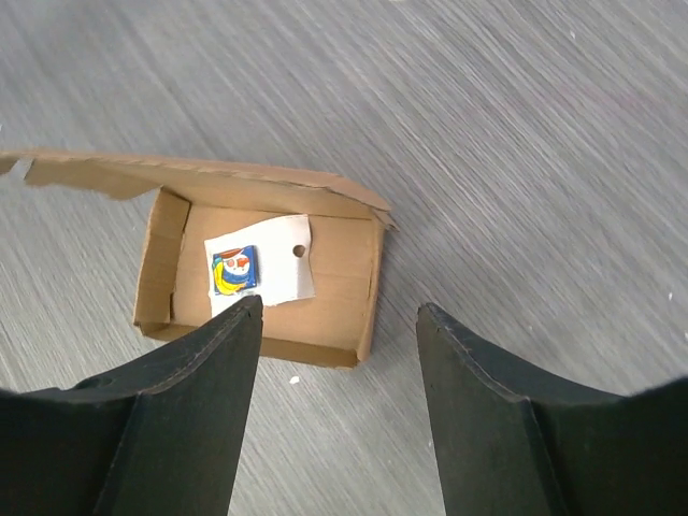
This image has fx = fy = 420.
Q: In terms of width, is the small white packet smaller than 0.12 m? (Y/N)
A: Y.
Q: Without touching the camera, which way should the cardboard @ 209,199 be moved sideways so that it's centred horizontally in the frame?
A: right
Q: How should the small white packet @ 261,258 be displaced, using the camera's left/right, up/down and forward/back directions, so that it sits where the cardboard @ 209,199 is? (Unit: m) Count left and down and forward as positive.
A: [0.031, -0.035, 0.000]
